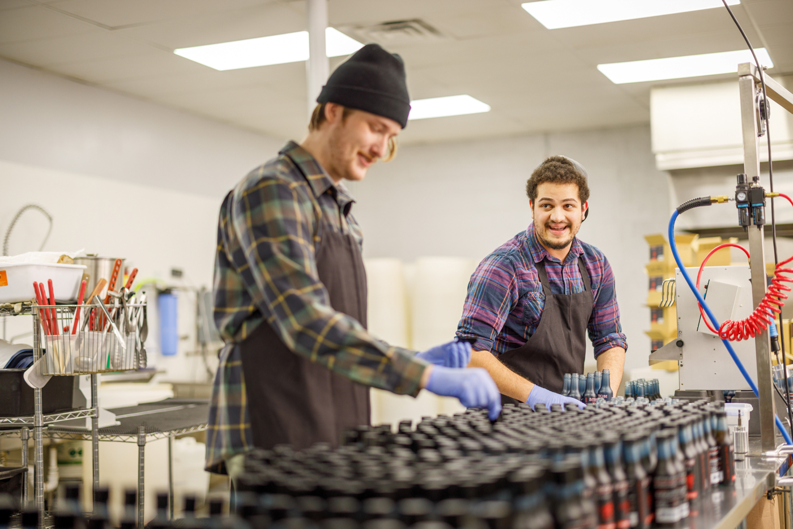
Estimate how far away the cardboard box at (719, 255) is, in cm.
491.4
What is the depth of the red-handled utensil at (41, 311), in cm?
278.5
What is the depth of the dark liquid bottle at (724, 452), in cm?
160.9
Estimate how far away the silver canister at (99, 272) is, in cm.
313.3
